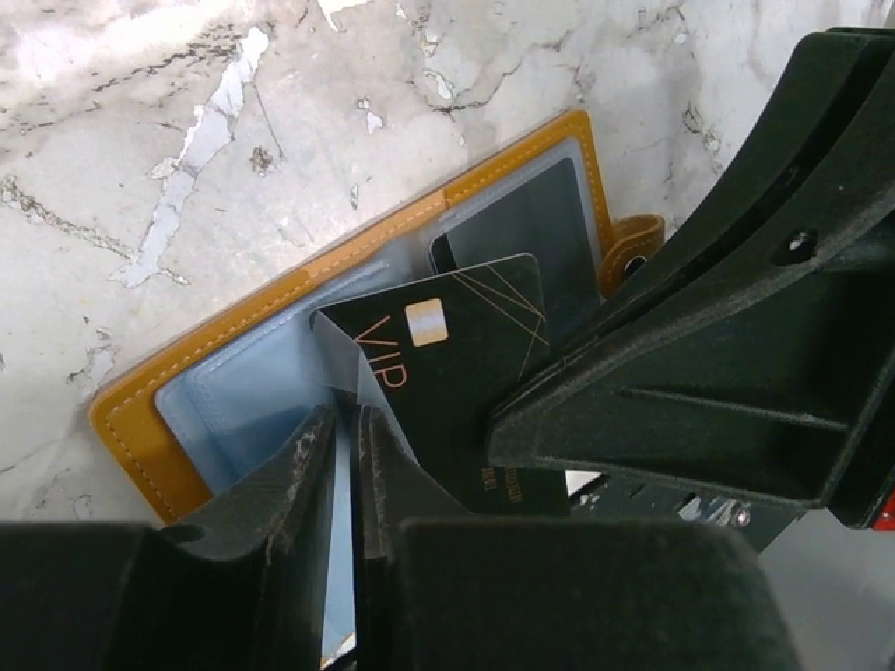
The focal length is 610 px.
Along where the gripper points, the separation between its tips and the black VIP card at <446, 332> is 0.016 metres.
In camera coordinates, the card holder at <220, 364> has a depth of 0.135 metres.
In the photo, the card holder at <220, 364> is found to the left of the gripper.
